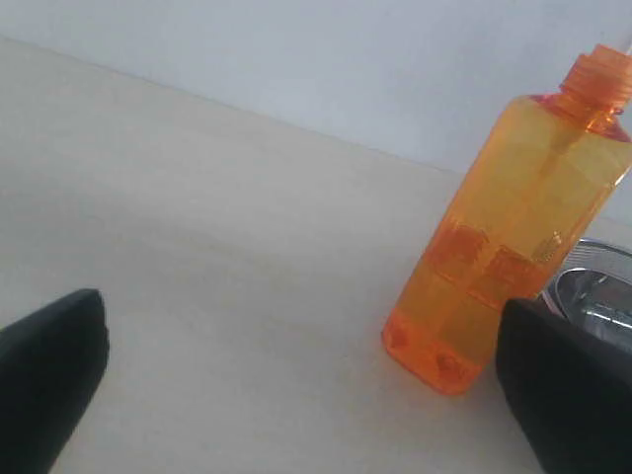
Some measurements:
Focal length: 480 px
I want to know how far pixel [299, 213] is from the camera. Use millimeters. 469
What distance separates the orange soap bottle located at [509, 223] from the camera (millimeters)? 270
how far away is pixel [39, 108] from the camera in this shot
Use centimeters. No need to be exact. 51
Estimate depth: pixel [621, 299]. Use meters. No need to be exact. 0.44
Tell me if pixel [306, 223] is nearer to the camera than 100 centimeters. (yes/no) yes
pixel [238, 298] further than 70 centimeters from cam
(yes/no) no
